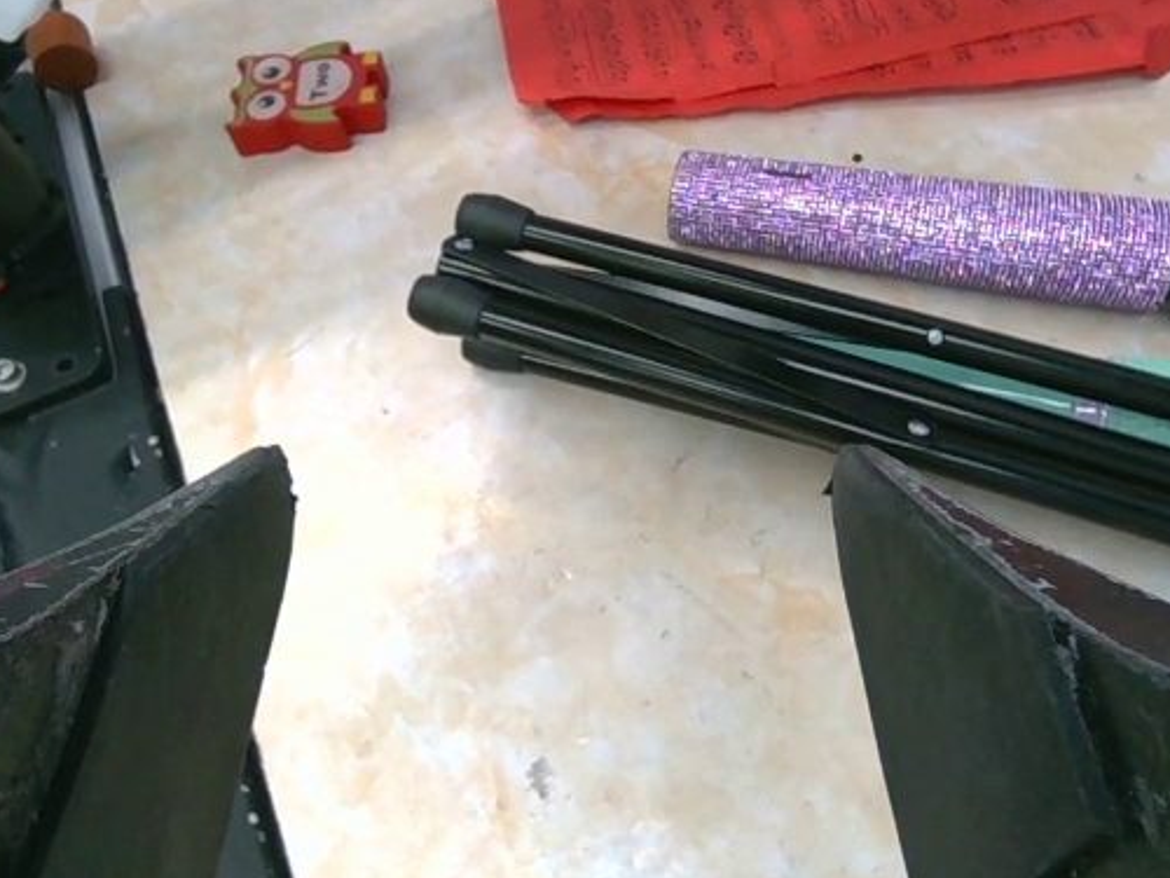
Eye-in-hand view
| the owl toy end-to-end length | 0.071 metres |
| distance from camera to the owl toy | 0.458 metres |
